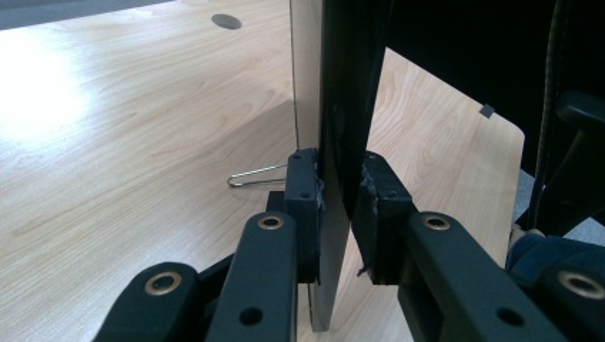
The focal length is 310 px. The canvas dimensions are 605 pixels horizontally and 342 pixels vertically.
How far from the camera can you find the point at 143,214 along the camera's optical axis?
0.849ft

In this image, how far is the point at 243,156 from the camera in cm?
33.3

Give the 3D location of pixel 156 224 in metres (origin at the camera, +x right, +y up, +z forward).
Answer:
(-0.122, -0.044, 0.257)

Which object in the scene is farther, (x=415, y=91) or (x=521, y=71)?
(x=521, y=71)

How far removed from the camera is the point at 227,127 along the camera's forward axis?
35.3 cm

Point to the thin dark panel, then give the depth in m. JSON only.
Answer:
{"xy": [336, 143], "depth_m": 0.084}

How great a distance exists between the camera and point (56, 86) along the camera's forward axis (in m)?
0.319

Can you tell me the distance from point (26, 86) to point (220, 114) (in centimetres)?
19.0

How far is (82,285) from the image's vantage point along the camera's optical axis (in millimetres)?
213

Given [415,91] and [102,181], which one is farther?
[415,91]

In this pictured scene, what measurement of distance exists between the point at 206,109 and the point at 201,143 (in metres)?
0.056

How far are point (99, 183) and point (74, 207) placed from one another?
0.090 ft

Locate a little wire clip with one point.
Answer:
(254,175)

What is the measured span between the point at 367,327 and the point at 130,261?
0.195m

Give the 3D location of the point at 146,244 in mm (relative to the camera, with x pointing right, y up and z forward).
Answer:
(-124, -58, 244)

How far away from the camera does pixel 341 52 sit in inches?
2.76

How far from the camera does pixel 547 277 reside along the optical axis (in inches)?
2.37

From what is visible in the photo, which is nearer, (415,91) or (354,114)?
(354,114)

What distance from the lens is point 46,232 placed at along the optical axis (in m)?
0.228
